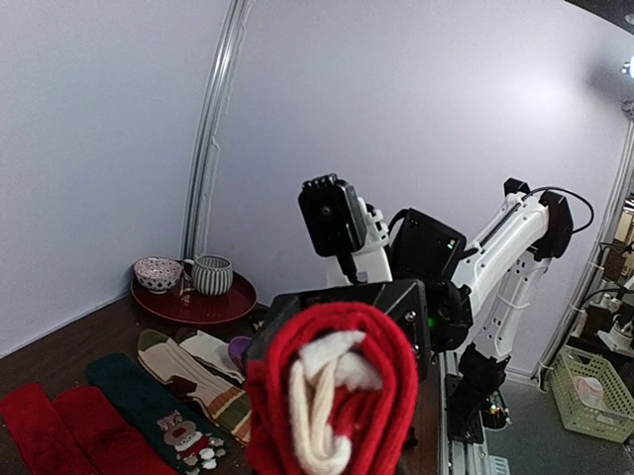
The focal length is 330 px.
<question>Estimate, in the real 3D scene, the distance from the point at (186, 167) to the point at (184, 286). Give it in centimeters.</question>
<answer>About 30.9 cm</answer>
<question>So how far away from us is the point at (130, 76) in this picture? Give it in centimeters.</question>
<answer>About 51.9 cm</answer>
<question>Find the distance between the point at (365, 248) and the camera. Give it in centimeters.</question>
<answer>About 22.5 cm</answer>
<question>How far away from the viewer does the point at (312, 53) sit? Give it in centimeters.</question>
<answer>About 69.8 cm</answer>
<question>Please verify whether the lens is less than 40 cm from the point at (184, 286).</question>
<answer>No</answer>
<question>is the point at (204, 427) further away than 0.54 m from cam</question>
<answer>No</answer>
